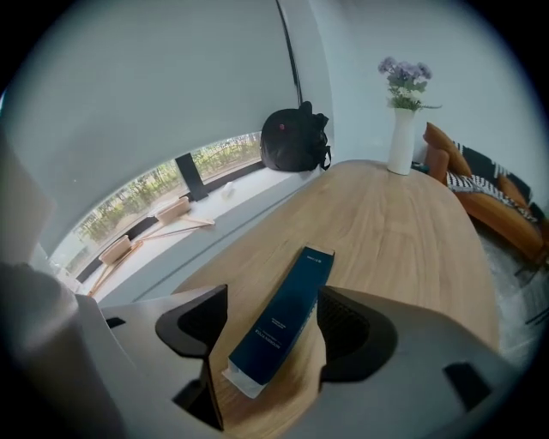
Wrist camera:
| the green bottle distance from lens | no green bottle in view |
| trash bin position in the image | not in view |
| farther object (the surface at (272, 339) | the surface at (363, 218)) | the surface at (363, 218) |
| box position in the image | (282, 326) |
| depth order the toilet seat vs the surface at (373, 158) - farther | toilet seat not found |
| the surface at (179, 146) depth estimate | 17.9 inches |
